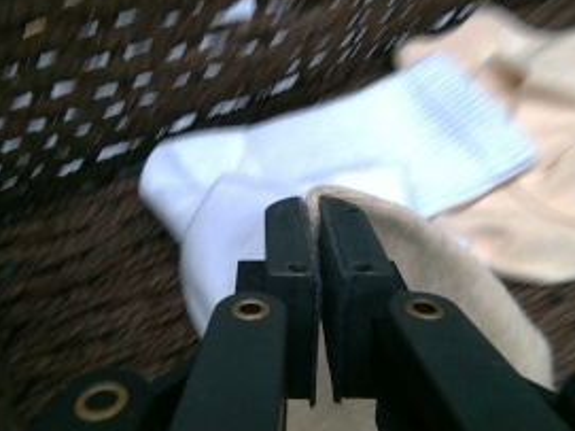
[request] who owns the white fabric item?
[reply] can't tell from the photo
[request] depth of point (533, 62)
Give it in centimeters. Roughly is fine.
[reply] Looks like 20 centimeters.
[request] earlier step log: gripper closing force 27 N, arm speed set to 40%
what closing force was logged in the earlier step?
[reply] 27 N
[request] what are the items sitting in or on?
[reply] a dark brown woven basket
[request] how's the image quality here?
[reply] It's blurry and low-res, especially in the background.
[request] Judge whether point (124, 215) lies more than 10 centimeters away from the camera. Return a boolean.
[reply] true
